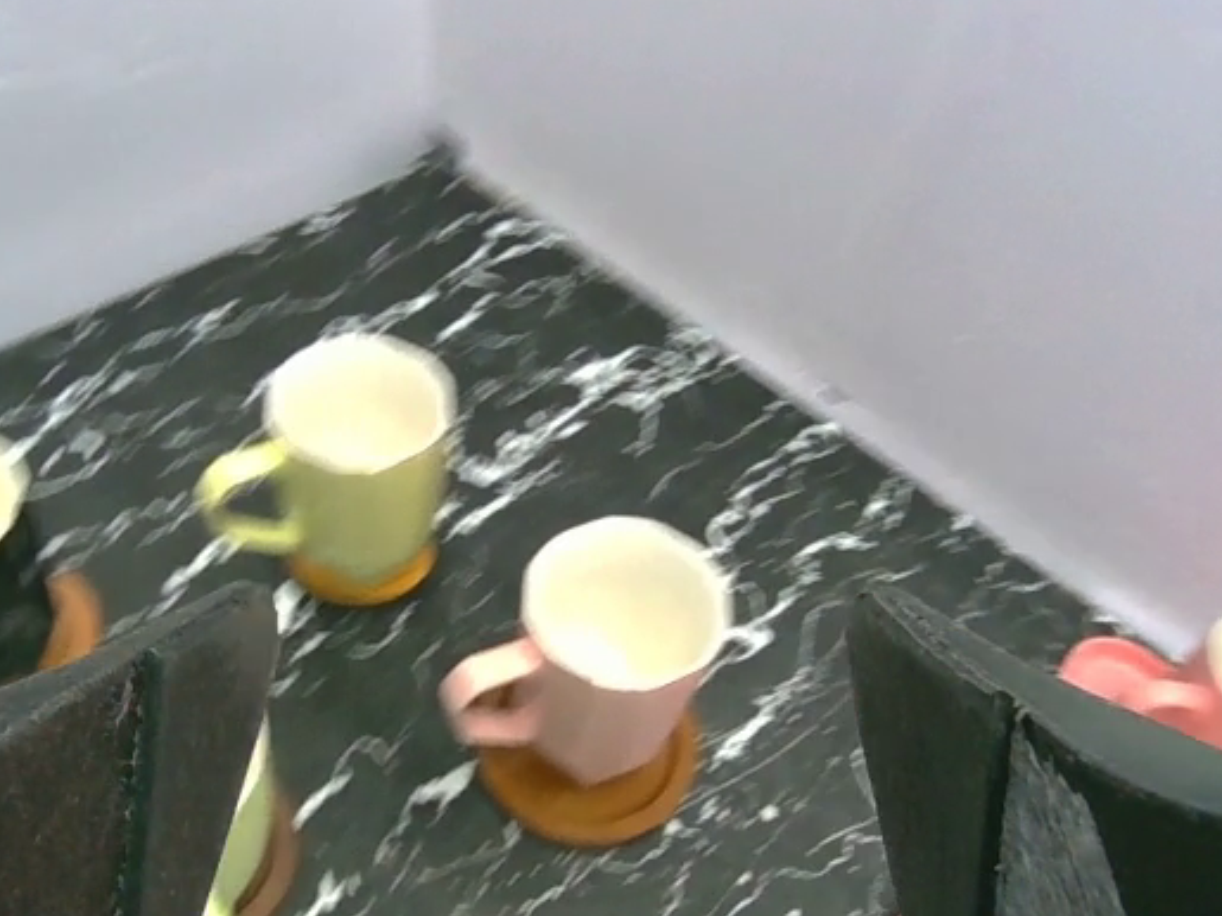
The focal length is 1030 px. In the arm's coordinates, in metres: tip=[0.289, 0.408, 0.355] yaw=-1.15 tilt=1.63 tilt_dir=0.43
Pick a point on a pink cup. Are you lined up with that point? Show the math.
Pink cup: at (596, 677)
Spot straight below the gripper: below the image
Error right in the image ~ 0.037 m
Error up in the image ~ 0.129 m
Image right, in the arm's axes = (cos(yaw), sin(yaw)) = (cos(-1.15), sin(-1.15)) = (0.408, -0.913)
Image up, in the arm's axes = (-sin(yaw), cos(yaw)) = (0.913, 0.408)
Move = error right * image right + error up * image up = 0.037 * (0.408, -0.913) + 0.129 * (0.913, 0.408) = (0.133, 0.019) m
New position = tip + move = (0.289, 0.408) + (0.133, 0.019) = (0.422, 0.427) m
Length of the move = sqrt(0.133**2 + 0.019**2) = 0.134 m
Lined up (within 0.02 m)? 0.134 >= 0.02, so no
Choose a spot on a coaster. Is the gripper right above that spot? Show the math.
Coaster: at (611, 812)
Spot straight below the gripper: below the image
Error right in the image ~ 0.059 m
Error up in the image ~ 0.127 m
Image right, in the arm's axes = (cos(yaw), sin(yaw)) = (cos(-1.15), sin(-1.15)) = (0.408, -0.913)
Image up, in the arm's axes = (-sin(yaw), cos(yaw)) = (0.913, 0.408)
Move = error right * image right + error up * image up = 0.059 * (0.408, -0.913) + 0.127 * (0.913, 0.408) = (0.140, -0.002) m
New position = tip + move = (0.289, 0.408) + (0.140, -0.002) = (0.429, 0.406) m
Length of the move = sqrt(0.140**2 + (-0.002)**2) = 0.140 m
Lined up (within 0.02 m)? 0.140 >= 0.02, so no
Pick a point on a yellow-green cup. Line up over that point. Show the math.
Yellow-green cup: at (359, 397)
Spot straight below the gripper: below the image
Error right in the image ~ -0.074 m
Error up in the image ~ 0.275 m
Image right, in the arm's axes = (cos(yaw), sin(yaw)) = (cos(-1.15), sin(-1.15)) = (0.408, -0.913)
Image up, in the arm's axes = (-sin(yaw), cos(yaw)) = (0.913, 0.408)
Move = error right * image right + error up * image up = -0.074 * (0.408, -0.913) + 0.275 * (0.913, 0.408) = (0.221, 0.180) m
New position = tip + move = (0.289, 0.408) + (0.221, 0.180) = (0.510, 0.588) m
Length of the move = sqrt(0.221**2 + 0.180**2) = 0.285 m
Lined up already (within 0.02 m)? 0.285 >= 0.02, so no
